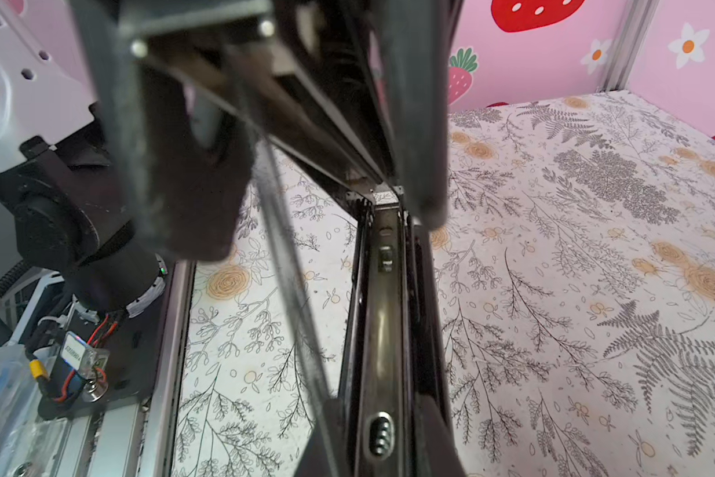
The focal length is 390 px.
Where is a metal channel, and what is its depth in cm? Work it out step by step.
Position in the image: (385, 401)
Edge pixels: (362, 380), (407, 380)
Size in the image = 407 − 362 = 45 px
True size ≈ 1.1 cm
Depth = focal length × true size / size in the image = 390 × 1.1 / 45 = 9.5 cm
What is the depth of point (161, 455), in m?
0.255
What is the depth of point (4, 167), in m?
0.225
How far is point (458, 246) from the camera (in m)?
0.400
